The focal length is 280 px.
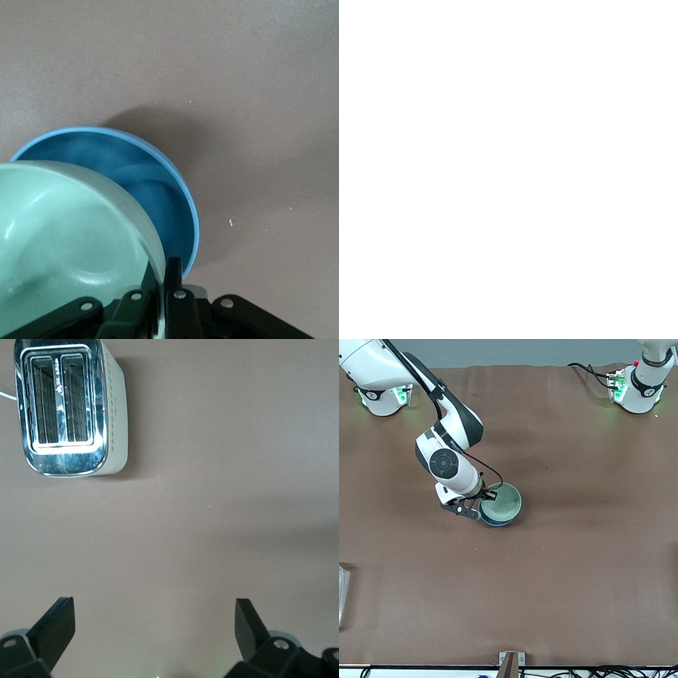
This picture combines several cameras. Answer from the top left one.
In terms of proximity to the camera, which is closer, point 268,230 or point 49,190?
point 49,190

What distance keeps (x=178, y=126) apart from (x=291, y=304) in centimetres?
17.9

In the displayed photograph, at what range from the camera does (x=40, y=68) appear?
0.21m

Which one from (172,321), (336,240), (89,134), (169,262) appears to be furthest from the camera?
(336,240)

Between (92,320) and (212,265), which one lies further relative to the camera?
(212,265)

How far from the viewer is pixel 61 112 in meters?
0.21

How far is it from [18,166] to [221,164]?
0.439ft

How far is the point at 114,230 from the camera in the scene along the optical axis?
0.599 feet

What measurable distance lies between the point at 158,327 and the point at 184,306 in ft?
0.10

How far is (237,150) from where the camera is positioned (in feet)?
0.68

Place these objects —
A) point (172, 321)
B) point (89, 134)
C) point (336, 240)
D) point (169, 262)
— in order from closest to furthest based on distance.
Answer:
point (172, 321)
point (169, 262)
point (89, 134)
point (336, 240)

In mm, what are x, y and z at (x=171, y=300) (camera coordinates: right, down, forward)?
(1, 53, 113)

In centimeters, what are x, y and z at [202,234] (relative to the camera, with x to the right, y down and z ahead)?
(2.7, 5.3, 22.9)

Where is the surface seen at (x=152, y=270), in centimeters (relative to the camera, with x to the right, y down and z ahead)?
(-0.8, 5.0, 14.1)

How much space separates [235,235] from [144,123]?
0.374 ft

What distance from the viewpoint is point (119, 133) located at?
179 mm

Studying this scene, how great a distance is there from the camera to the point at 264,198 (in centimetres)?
21.4

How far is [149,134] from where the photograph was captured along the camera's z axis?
0.693 feet

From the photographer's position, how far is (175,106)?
0.664ft

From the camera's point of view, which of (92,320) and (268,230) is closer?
(92,320)

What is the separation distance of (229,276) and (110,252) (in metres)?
0.11

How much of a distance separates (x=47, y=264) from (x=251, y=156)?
15.7 cm

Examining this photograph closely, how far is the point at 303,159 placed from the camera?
0.20 m
